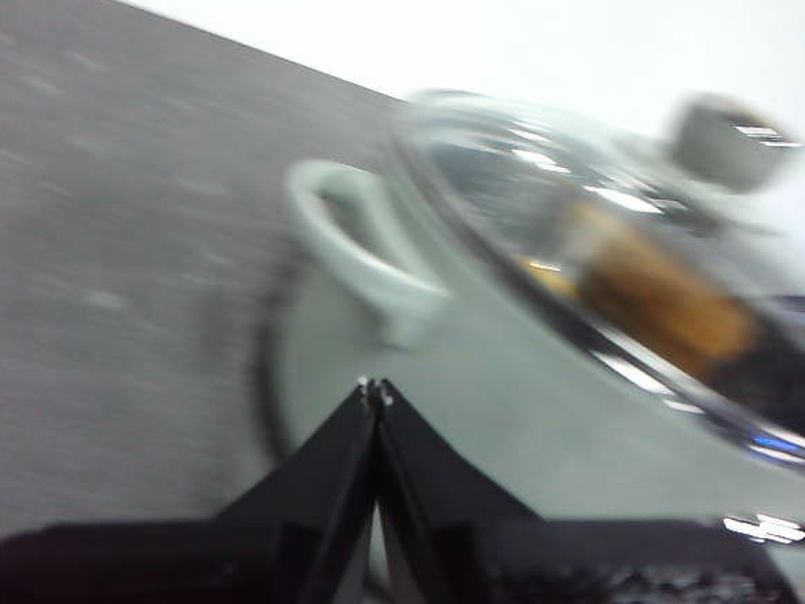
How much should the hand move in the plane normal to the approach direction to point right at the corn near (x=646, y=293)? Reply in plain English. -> Shift 4.5 inches to the right and 1.1 inches down.
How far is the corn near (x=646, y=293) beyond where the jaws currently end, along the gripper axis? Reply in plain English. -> Roughly 5.1 inches ahead of the tips.
